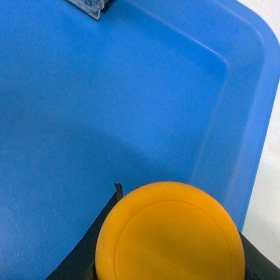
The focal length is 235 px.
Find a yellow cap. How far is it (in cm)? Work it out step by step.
Position in the image: (171, 239)
Opposite edges: (100, 231), (237, 231)
Apparent size = 237 - 100 = 137 px
True size ≈ 4.1 cm
Depth = focal length × true size / apparent size = 235 × 4.1 / 137 = 7.0 cm
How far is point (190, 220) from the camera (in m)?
0.069
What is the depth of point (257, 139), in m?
0.135
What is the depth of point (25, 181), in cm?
12.3
